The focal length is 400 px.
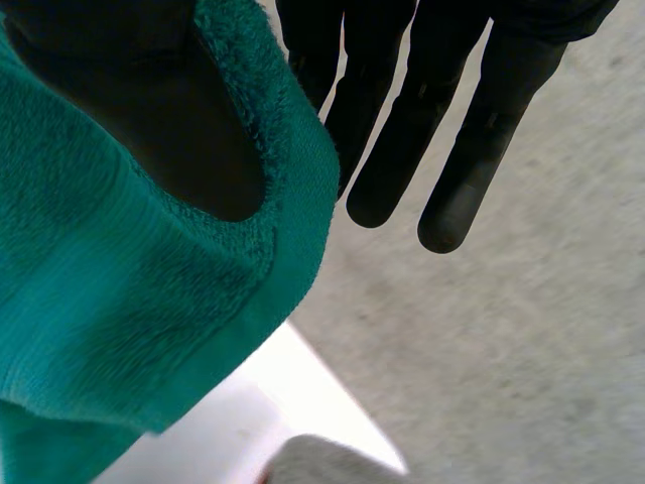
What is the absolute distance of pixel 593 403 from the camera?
1.846 ft

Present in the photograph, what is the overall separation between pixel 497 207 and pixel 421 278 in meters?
0.155

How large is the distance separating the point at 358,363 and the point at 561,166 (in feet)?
1.415

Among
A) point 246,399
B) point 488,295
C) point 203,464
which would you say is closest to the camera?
point 203,464

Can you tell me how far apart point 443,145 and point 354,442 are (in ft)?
1.524

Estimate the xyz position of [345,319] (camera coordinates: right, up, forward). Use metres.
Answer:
(0.045, -0.136, 0.675)

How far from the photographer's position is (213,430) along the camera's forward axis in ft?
1.369

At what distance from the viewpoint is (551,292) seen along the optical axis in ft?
1.845

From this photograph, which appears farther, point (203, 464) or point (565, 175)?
point (565, 175)

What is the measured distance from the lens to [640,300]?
1.712 ft

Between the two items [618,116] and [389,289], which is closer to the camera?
[618,116]

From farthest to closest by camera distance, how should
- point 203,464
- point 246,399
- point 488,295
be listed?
point 488,295 → point 246,399 → point 203,464

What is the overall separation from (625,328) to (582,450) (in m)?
0.197

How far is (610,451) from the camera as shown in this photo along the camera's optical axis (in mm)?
564

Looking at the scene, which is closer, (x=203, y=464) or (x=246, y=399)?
(x=203, y=464)

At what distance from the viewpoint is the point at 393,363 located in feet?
2.163

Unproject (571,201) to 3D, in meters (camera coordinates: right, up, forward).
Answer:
(0.344, 0.051, 0.535)

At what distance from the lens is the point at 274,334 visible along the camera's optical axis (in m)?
0.641

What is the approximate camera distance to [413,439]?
0.667 meters

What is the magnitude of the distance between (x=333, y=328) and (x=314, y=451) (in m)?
0.278

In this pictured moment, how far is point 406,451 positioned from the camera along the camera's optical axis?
675mm

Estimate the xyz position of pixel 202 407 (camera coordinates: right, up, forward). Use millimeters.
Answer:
(-126, -183, 427)

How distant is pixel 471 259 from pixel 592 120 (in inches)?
9.42
